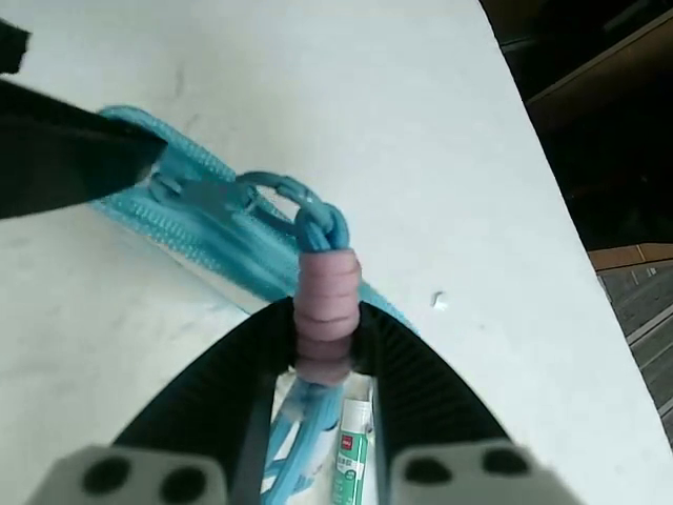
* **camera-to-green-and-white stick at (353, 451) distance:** 339 millimeters
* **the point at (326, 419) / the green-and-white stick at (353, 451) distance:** 209 millimeters
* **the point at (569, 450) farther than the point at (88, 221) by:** 108 millimeters
